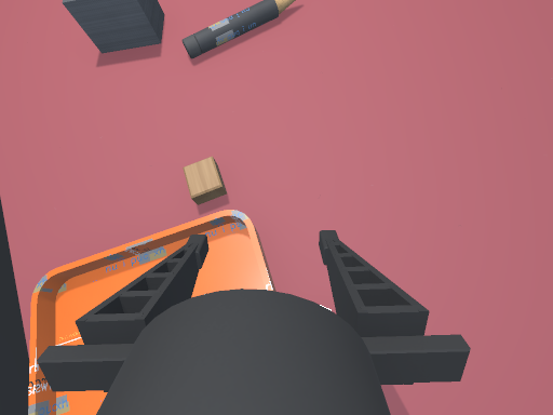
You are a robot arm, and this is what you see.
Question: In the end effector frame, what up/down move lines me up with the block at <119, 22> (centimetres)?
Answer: 13 cm up

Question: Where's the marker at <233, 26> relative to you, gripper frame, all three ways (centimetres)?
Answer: 3 cm to the left, 12 cm up and 19 cm forward

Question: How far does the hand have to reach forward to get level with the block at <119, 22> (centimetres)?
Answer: around 20 cm

